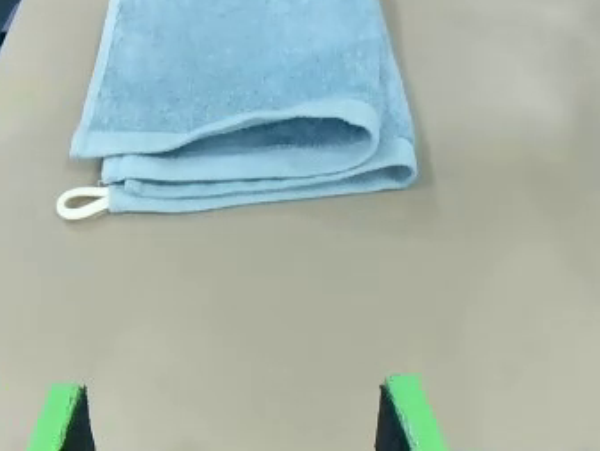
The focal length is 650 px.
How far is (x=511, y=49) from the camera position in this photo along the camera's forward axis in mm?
409

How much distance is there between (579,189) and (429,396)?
0.504 ft

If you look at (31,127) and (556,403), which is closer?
(556,403)

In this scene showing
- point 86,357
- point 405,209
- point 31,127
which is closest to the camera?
point 86,357

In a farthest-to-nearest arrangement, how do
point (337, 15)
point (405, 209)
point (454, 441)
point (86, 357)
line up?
point (337, 15) > point (405, 209) > point (86, 357) > point (454, 441)

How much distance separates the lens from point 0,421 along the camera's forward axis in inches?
11.54

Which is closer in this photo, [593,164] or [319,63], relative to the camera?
[593,164]

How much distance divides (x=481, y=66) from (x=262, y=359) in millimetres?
233

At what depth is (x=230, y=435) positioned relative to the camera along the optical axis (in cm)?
29.1

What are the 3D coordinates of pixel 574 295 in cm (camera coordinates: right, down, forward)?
(14.6, 3.6, 32.3)

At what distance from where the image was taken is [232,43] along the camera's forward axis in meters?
0.410

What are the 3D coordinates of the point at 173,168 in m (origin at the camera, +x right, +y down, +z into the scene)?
(-0.071, -0.032, 0.359)

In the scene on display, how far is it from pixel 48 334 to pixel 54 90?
0.564ft

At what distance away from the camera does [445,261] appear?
33.4cm

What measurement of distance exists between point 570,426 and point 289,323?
15.1cm

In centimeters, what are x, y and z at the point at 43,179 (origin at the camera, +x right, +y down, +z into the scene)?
(-15.2, -2.8, 36.5)

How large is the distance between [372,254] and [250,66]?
14.8cm

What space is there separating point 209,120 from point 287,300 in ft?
0.399

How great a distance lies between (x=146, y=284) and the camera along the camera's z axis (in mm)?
330

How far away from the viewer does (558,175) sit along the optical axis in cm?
35.9

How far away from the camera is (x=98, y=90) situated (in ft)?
1.277

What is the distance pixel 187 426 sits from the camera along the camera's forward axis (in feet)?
0.963

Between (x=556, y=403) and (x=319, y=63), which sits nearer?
(x=556, y=403)
